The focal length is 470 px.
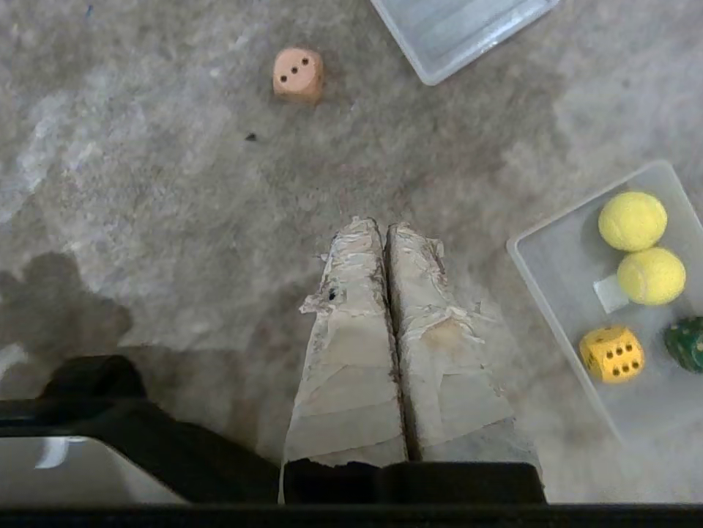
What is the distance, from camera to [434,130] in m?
0.57

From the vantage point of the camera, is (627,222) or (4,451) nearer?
(4,451)

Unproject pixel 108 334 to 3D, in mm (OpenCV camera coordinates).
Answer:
(-318, 93, 609)

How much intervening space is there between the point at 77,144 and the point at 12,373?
12.57 inches

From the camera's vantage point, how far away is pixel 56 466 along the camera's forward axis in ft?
1.19

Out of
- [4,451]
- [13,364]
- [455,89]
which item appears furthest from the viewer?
[13,364]

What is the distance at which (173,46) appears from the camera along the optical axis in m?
0.57

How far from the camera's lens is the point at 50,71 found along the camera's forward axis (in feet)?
1.91

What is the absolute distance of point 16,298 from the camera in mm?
610

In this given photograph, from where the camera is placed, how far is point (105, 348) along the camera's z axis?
0.61 metres

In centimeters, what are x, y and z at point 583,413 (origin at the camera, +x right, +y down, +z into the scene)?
(28.9, 18.7, 59.1)

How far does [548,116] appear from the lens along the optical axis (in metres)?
0.56

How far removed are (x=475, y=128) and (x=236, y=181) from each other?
0.30m

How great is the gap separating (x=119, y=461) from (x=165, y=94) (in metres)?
0.42

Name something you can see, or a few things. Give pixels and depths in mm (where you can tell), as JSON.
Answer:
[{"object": "yellow die", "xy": [611, 354], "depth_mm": 532}, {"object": "dark green die", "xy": [698, 345], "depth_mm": 523}, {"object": "flat ribbed clear lid", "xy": [457, 34]}, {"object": "pinkish-tan die", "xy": [297, 72], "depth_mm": 519}, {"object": "clear box", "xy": [551, 265]}]

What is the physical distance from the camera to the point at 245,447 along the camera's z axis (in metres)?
0.61

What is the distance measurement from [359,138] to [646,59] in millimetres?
343

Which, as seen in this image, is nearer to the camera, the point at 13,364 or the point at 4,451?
the point at 4,451
